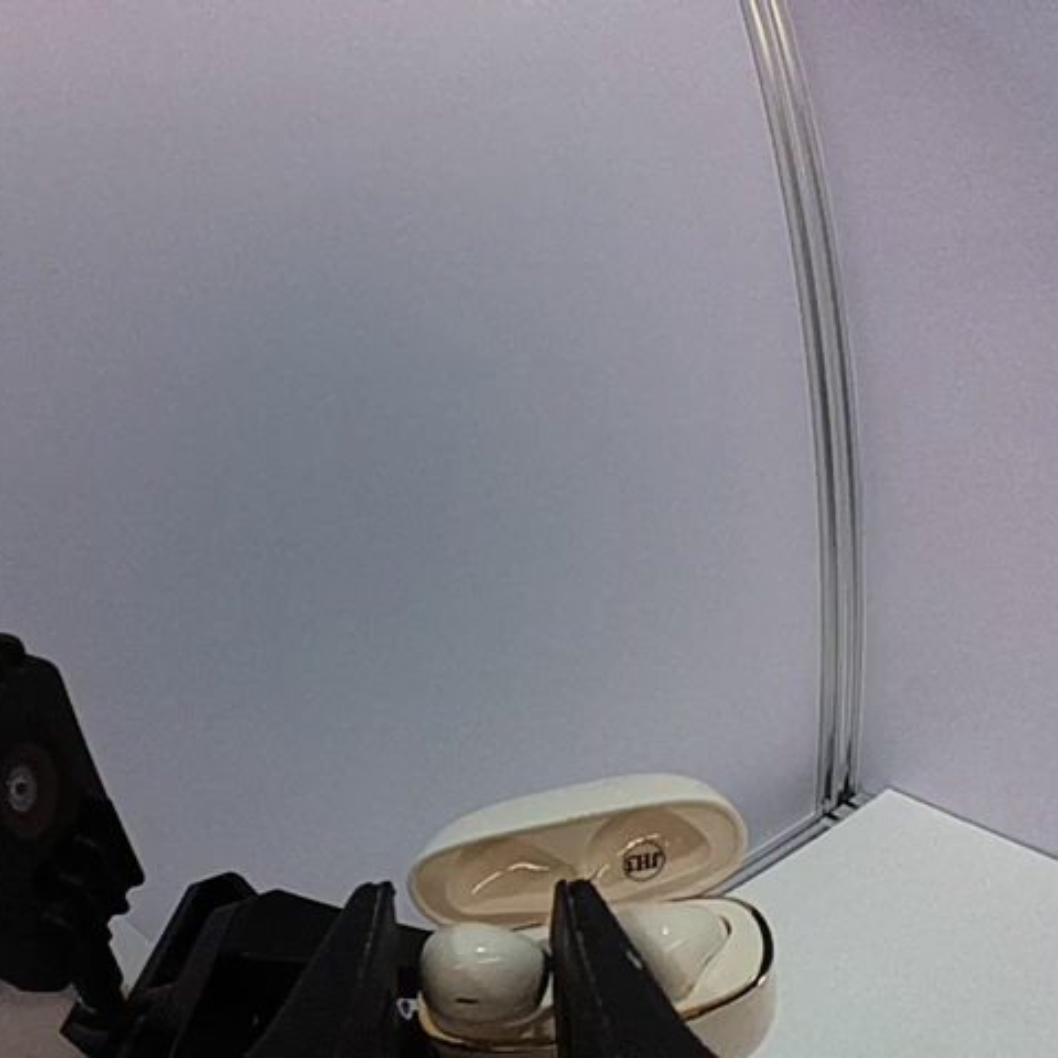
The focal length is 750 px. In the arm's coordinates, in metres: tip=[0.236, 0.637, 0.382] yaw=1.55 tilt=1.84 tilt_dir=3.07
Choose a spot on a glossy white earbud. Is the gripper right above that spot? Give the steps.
Glossy white earbud: at (481, 977)
Where the gripper would land: (475, 926)
Error right in the image ≈ 0.000 m
Error up in the image ≈ -0.008 m
Image right, in the arm's axes = (cos(yaw), sin(yaw)) = (cos(1.55), sin(1.55)) = (0.021, 1.000)
Image up, in the arm's axes = (-sin(yaw), cos(yaw)) = (-1.000, 0.021)
Move = error right × image right + error up × image up = 0.000 × (0.021, 1.000) + (-0.008) × (-1.000, 0.021) = (0.008, 0.000) m
Goal = tip + move = (0.236, 0.637) + (0.008, 0.000) = (0.244, 0.637) m
Distance to move = √(0.008² + 0.000²) = 0.008 m
Lined up (within 0.02 m)? 0.008 < 0.02, so yes
